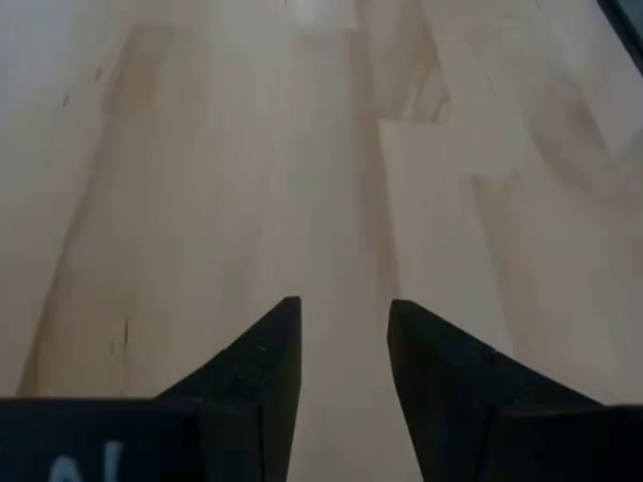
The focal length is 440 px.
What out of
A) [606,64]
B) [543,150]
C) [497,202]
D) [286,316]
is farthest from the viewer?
[606,64]

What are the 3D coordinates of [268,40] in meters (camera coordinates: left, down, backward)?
(0.031, -0.116, -0.252)

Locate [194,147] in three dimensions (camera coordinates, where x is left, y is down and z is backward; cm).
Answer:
(6.0, -4.4, -20.3)

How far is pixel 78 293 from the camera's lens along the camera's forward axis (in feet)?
0.52

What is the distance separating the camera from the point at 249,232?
185 millimetres

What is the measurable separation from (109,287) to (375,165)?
0.432 feet

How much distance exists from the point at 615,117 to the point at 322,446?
0.26m

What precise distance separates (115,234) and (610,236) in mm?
230

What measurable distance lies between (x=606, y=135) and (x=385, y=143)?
0.454ft

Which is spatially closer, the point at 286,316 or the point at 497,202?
the point at 286,316

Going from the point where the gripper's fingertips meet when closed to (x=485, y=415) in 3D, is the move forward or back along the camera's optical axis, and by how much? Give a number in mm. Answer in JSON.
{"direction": "back", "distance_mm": 49}

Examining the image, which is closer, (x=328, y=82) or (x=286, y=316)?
(x=286, y=316)

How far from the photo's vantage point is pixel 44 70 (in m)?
0.21

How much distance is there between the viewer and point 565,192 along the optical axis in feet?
0.74

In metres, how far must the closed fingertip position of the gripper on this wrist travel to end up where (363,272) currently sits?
0.07

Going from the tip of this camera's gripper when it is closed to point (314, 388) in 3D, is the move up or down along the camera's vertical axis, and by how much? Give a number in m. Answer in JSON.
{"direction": "down", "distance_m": 0.033}

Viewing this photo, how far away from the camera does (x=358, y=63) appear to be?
253 mm

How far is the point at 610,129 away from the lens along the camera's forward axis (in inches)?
10.25

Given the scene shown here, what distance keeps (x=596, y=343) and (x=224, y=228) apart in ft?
0.54

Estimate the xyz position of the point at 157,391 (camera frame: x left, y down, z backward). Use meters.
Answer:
(0.056, 0.052, -0.146)

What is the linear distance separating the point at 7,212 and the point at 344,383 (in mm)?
150

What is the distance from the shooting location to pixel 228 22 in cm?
25.5

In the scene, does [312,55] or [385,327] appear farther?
[312,55]

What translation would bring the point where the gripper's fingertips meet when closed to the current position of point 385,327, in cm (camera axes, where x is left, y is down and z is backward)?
(-1.7, 1.4, -6.3)

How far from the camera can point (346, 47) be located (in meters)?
0.26

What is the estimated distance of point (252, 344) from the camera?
0.08 m

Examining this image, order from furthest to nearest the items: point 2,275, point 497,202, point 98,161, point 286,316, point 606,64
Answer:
1. point 606,64
2. point 497,202
3. point 98,161
4. point 2,275
5. point 286,316
